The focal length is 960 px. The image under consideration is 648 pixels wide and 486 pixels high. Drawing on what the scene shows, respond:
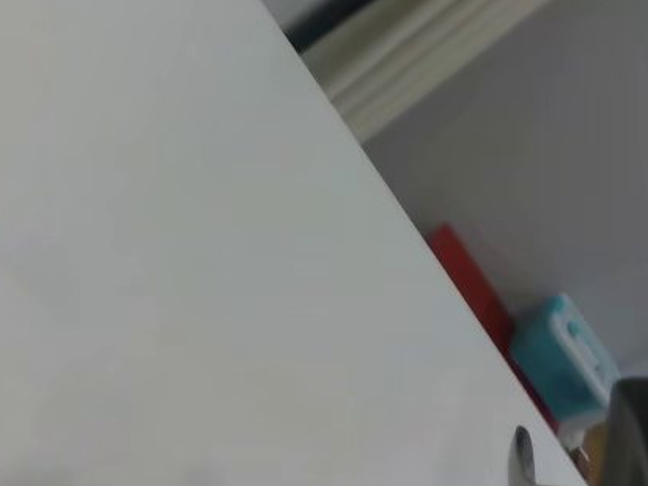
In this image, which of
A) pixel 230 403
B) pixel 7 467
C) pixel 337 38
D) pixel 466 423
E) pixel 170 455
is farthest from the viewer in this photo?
pixel 337 38

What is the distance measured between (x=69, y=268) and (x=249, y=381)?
10.6 cm

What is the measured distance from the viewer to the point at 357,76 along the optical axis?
3.845 ft

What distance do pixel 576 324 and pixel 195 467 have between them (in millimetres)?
1151

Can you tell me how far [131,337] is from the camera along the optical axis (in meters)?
0.394

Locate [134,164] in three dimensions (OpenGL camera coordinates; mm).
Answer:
(-92, 38, -471)

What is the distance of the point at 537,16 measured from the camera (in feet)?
4.271

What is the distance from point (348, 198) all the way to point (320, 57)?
0.532 meters

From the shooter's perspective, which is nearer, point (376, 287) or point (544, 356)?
point (376, 287)

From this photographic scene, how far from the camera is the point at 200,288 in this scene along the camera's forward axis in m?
0.458

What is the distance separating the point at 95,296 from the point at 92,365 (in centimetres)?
3.5

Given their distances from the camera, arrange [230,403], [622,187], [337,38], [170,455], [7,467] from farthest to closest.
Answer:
[622,187] → [337,38] → [230,403] → [170,455] → [7,467]

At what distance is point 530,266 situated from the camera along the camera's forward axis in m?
1.448

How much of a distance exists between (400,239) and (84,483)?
16.74 inches

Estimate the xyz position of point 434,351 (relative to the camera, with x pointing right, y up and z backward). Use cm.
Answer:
(7.6, -7.4, -65.8)

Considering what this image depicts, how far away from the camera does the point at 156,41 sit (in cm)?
56.5

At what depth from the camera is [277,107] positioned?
0.668m

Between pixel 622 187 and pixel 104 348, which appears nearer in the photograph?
pixel 104 348

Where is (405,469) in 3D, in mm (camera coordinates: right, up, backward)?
(44, -124, -529)

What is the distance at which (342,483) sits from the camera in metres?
0.468

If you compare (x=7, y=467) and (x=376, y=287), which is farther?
(x=376, y=287)

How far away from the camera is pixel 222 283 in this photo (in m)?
0.477

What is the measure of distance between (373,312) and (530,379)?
85.1 cm
